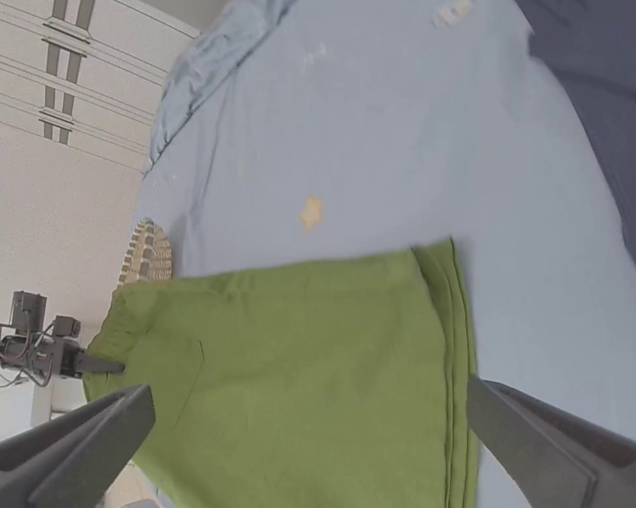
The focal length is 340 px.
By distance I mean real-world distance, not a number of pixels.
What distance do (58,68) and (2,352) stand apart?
66.68 inches

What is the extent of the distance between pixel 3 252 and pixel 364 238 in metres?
3.341

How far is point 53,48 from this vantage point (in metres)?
1.181

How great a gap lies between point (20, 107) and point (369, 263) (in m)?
2.532

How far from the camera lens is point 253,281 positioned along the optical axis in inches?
14.18

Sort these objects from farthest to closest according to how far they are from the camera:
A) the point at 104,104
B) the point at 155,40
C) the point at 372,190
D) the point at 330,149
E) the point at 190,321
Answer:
the point at 104,104 > the point at 155,40 > the point at 190,321 > the point at 330,149 > the point at 372,190

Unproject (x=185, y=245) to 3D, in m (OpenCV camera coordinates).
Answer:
(-0.256, -0.014, 0.624)

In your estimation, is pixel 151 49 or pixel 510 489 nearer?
pixel 510 489

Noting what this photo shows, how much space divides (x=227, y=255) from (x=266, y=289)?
14.8cm

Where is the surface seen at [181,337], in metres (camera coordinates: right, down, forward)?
(-0.178, 0.112, 0.422)

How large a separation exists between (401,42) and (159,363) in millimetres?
481

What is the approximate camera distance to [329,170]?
13.15 inches

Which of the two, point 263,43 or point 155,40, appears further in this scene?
point 155,40

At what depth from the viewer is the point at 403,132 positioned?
267 millimetres

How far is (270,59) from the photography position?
54.6 cm

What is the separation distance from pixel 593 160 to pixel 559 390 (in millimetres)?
123

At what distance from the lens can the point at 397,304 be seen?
23.6cm

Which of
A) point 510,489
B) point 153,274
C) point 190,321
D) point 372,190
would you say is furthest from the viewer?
point 153,274

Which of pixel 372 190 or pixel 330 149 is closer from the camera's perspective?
pixel 372 190

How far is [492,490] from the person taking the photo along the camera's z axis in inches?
6.08

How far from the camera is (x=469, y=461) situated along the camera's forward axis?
0.168m

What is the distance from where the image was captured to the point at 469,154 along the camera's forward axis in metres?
0.216

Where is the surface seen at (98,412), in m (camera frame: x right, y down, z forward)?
(-0.053, 0.040, 0.070)
